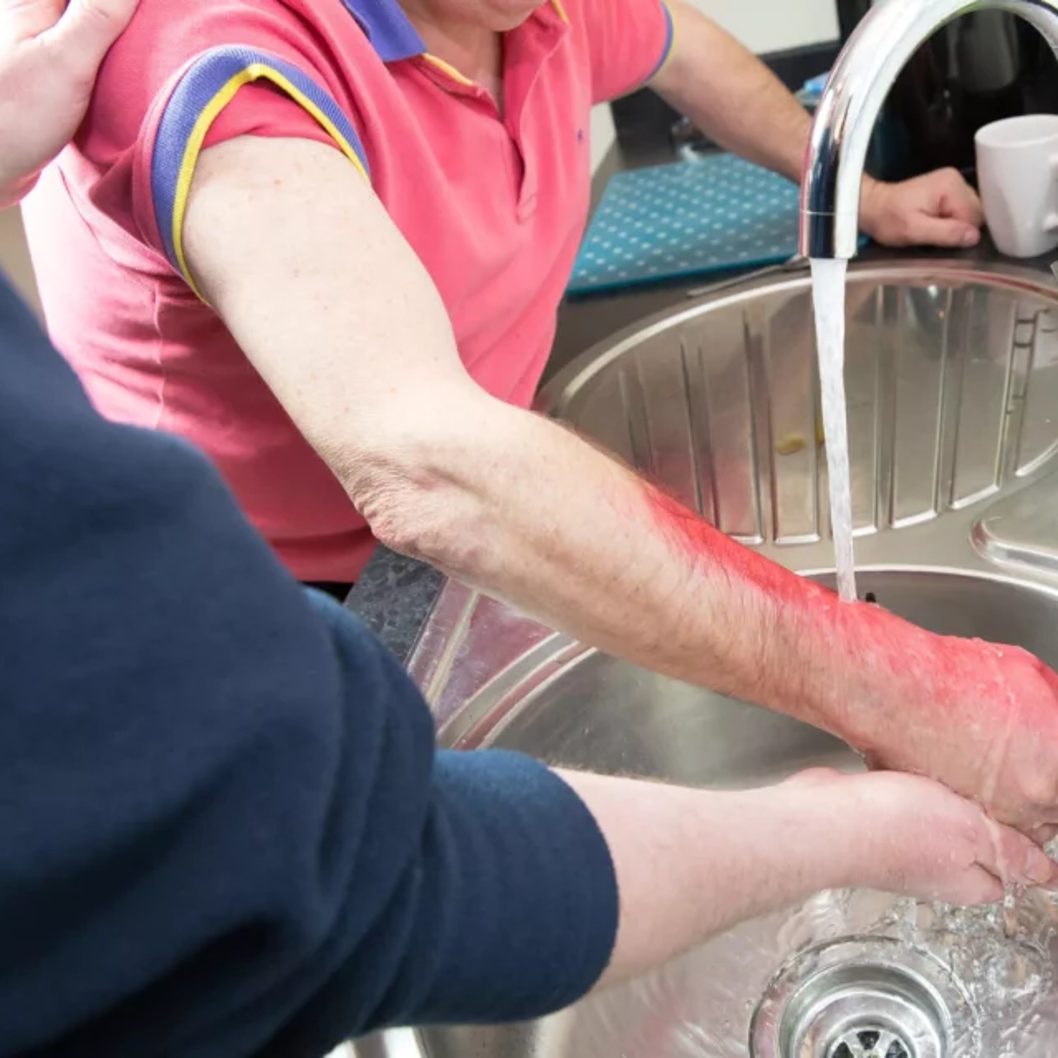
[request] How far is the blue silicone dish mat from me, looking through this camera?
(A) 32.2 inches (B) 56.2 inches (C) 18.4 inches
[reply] (B) 56.2 inches
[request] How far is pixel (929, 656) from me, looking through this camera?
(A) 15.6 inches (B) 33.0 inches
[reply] (B) 33.0 inches
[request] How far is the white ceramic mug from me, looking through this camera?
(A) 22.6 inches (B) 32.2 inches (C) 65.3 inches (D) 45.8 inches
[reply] (D) 45.8 inches
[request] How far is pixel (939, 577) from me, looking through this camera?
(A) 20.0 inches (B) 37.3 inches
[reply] (B) 37.3 inches
